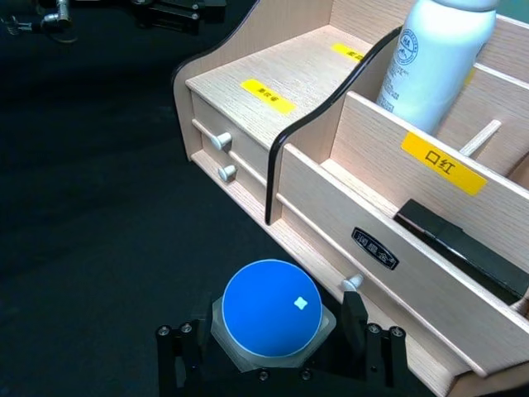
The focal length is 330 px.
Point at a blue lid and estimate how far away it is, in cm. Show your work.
Position in the image: (273, 308)
Opposite edges: (222, 308), (321, 308)
Size in pixels = 321 - 222 = 99 px
Actual size: about 5.2 cm
Distance = focal length * actual size / size in pixels = 330 * 5.2 / 99 = 17.3 cm
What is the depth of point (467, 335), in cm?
16.0
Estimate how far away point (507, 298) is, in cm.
17.5
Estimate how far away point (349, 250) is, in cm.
20.3
